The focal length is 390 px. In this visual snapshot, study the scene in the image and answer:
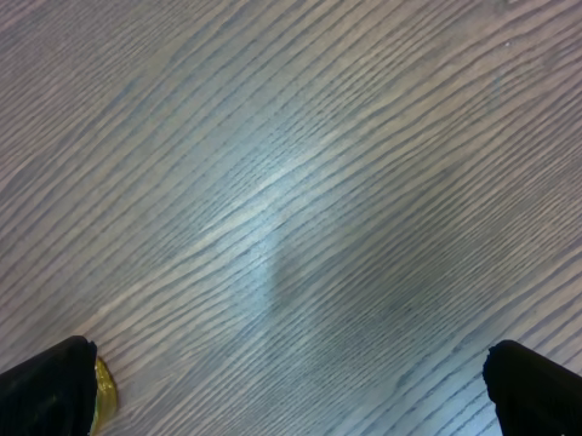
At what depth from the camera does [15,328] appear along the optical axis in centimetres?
29.3

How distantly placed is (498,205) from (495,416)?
143 mm

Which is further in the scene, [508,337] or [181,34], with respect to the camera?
[181,34]

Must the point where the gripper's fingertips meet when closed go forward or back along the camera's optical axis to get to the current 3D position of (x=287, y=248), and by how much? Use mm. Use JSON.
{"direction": "forward", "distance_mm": 181}

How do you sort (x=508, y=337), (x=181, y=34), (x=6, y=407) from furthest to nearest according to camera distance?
(x=181, y=34), (x=508, y=337), (x=6, y=407)

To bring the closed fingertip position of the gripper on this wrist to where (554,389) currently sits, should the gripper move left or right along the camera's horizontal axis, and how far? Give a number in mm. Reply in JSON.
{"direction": "right", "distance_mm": 47}

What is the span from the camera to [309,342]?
273 millimetres

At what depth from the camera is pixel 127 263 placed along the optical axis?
0.286m

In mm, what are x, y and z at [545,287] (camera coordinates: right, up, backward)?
(172, -47, -260)

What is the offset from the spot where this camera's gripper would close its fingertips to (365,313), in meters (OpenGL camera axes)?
(0.049, -0.031, -0.175)

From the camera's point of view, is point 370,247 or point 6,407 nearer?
point 6,407

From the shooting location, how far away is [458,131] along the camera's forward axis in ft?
0.874

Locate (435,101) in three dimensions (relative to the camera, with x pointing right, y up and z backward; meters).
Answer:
(0.100, 0.081, -0.268)

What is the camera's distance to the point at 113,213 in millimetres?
287

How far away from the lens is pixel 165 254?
283mm

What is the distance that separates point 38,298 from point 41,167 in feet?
0.316

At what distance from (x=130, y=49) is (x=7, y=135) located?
0.112 m

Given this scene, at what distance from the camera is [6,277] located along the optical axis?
0.965ft

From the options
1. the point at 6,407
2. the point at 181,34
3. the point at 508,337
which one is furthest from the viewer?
the point at 181,34

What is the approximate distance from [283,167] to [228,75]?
0.077m

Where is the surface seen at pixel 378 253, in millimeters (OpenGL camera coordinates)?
(61, -25, -270)

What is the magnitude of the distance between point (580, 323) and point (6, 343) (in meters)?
0.406

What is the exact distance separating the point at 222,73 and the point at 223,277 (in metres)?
0.146

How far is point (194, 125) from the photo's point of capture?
0.283m

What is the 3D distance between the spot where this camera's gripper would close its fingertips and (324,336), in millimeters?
185

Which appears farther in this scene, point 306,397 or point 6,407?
point 306,397

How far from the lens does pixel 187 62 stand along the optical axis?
0.933 feet
